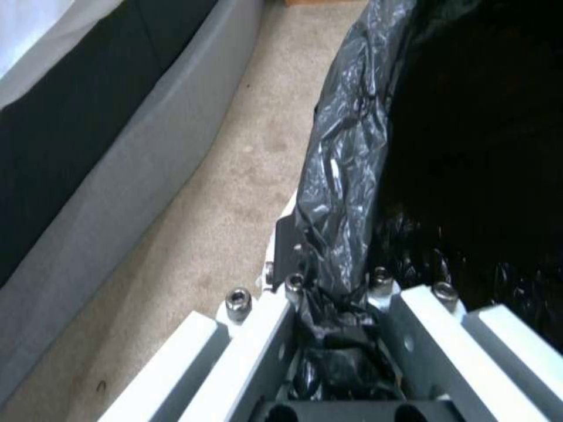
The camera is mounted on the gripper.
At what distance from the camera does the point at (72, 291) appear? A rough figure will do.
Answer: 54cm
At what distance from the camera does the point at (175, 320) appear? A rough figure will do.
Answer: 54cm
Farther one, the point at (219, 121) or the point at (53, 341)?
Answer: the point at (219, 121)
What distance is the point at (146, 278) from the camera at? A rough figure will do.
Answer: 59cm
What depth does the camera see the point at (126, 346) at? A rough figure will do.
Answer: 52cm
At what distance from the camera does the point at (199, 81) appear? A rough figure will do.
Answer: 66cm
